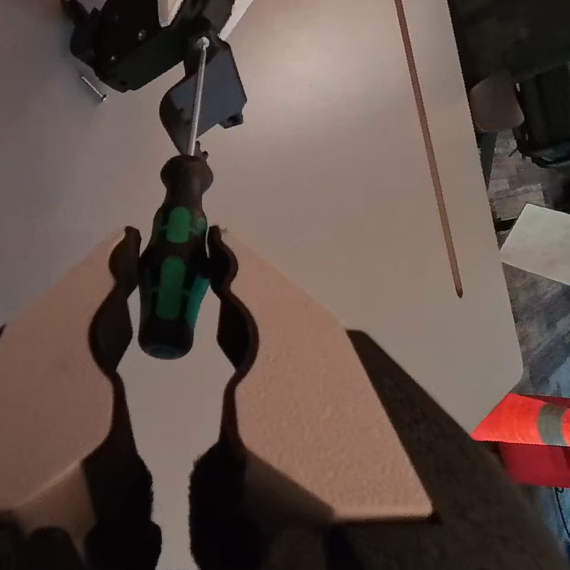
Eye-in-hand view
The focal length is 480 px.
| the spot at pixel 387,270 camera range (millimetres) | 523 |
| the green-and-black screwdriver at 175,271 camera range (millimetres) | 127 |
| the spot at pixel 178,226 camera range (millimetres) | 135 |
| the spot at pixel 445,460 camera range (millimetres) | 76 |
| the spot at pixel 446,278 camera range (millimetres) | 631 |
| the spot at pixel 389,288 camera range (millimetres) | 521 |
